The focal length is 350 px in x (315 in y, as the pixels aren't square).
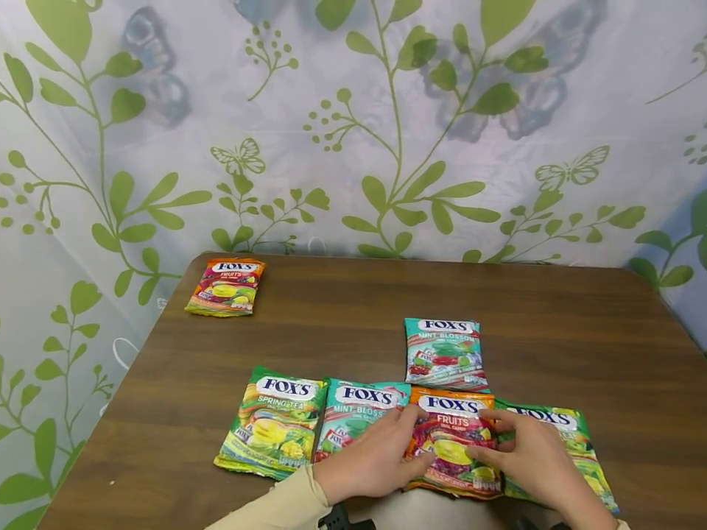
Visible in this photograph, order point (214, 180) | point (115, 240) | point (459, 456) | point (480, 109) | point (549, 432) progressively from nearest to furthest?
1. point (549, 432)
2. point (459, 456)
3. point (480, 109)
4. point (115, 240)
5. point (214, 180)

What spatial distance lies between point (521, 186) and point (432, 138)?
0.629 ft

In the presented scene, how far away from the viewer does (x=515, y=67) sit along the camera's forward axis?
0.480 metres

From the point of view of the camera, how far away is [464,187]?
25.38 inches

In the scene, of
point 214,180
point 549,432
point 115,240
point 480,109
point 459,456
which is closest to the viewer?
point 549,432

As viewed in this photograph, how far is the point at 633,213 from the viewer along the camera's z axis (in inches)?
26.52

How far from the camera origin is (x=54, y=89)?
479mm

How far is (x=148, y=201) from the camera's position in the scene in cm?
67.0

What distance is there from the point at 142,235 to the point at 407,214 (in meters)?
0.549

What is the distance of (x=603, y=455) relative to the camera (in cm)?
52.6

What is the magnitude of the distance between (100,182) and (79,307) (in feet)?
0.799

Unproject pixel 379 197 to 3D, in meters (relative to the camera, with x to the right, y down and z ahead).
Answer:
(0.052, -0.151, 0.695)

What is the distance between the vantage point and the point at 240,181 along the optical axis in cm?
72.3

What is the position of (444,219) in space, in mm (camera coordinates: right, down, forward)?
(184, -103, 709)

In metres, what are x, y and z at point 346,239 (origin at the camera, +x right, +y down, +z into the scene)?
(-0.017, -0.066, 0.817)

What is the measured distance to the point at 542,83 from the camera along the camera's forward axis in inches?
19.40

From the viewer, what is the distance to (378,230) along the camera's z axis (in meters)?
0.768

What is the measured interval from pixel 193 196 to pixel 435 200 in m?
0.510

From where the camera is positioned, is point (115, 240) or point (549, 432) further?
point (115, 240)

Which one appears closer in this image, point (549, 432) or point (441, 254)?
point (549, 432)

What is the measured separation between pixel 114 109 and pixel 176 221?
258 millimetres

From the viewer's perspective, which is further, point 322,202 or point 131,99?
point 322,202

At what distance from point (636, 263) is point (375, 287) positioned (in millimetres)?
578
